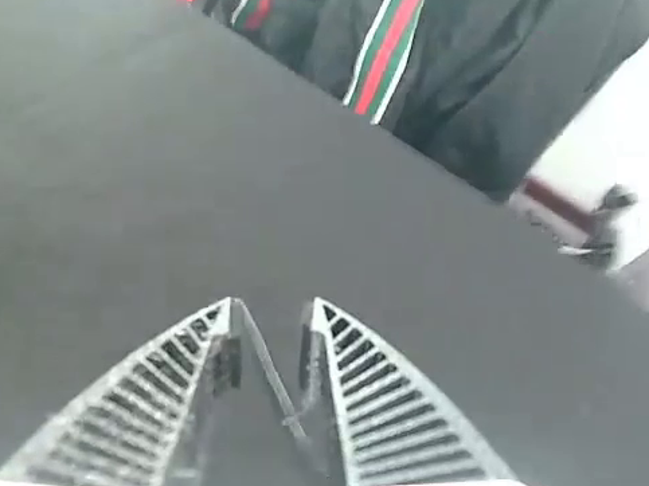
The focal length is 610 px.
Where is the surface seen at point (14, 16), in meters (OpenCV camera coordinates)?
(-0.248, -0.181, 0.468)

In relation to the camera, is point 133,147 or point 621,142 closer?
point 133,147

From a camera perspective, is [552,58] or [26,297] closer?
[26,297]

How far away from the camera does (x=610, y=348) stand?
45.9 cm

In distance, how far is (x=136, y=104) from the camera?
45.1 cm

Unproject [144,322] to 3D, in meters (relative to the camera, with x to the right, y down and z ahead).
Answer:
(-0.102, 0.046, 0.345)

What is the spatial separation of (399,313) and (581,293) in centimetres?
16.4

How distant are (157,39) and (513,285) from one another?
353 millimetres

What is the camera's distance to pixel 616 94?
1558mm

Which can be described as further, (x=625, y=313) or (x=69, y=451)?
(x=625, y=313)

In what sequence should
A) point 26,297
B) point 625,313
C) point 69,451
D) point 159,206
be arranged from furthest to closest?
point 625,313
point 159,206
point 26,297
point 69,451

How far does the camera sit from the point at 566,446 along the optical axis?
0.394 m

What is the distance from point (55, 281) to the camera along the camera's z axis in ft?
1.120

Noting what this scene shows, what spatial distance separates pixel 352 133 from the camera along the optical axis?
1.694 ft

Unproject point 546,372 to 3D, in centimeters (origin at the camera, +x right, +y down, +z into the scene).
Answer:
(14.7, 8.6, 42.4)

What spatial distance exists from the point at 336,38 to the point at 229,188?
29.6cm

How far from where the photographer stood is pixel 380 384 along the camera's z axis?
10.2cm

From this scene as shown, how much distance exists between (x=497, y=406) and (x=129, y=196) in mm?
270

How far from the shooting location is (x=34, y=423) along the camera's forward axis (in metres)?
0.292

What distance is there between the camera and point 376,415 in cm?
9.6

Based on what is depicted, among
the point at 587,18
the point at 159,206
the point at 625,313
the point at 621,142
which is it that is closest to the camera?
the point at 159,206

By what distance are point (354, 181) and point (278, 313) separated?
14.3 centimetres

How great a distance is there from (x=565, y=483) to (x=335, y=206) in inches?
8.99
